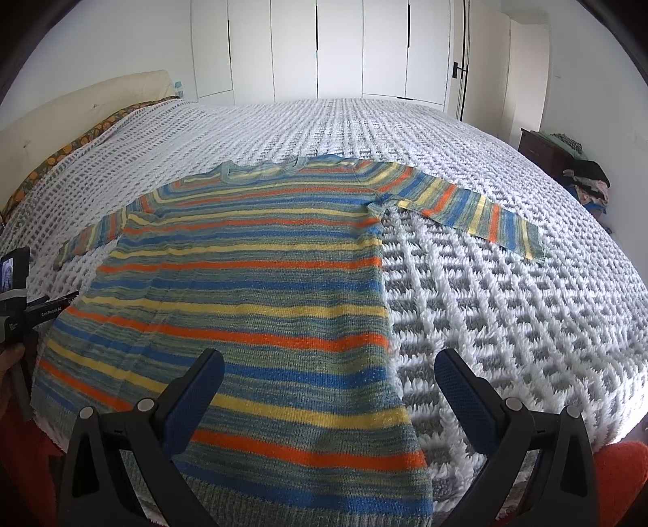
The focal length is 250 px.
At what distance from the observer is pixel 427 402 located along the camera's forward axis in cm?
12.3

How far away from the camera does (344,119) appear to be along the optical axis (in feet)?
2.297

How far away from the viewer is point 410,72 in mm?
1480

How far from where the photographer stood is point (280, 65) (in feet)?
4.788

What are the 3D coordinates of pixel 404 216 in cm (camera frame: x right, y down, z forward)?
(8.9, -7.2, 27.6)

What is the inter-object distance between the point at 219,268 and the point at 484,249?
0.269 metres

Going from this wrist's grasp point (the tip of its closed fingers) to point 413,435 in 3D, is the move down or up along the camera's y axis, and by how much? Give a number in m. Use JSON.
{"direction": "down", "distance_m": 0.042}

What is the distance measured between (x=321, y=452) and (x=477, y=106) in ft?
9.865

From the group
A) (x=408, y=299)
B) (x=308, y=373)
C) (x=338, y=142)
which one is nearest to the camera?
(x=308, y=373)

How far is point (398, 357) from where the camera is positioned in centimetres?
14.9

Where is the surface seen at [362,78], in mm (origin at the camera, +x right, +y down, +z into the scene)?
(282, -1633, 1561)

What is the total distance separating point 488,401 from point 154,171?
72.7cm

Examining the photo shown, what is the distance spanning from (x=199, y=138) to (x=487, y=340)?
0.921 metres

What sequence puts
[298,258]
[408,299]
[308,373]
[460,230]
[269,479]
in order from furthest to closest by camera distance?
[460,230]
[298,258]
[408,299]
[308,373]
[269,479]

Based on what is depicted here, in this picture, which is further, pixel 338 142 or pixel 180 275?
pixel 338 142

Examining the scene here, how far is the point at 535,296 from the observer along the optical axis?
18.2 centimetres

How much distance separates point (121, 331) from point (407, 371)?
229 millimetres

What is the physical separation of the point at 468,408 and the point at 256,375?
4.53 inches

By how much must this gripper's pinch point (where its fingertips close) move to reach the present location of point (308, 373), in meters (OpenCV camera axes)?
(-0.013, 0.019, 0.009)

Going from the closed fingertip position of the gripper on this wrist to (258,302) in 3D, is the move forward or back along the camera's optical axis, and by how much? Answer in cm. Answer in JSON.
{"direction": "forward", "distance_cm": 5.3}

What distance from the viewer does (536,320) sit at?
16.0 cm

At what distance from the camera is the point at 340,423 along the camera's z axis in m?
0.114

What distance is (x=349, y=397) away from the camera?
0.126 metres

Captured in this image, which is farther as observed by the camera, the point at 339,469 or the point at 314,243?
the point at 314,243

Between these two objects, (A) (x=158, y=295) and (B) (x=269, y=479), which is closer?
(B) (x=269, y=479)

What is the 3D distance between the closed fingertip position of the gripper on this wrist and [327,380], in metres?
0.023

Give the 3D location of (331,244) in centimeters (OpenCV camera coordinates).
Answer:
(0.3, -3.2, 23.2)
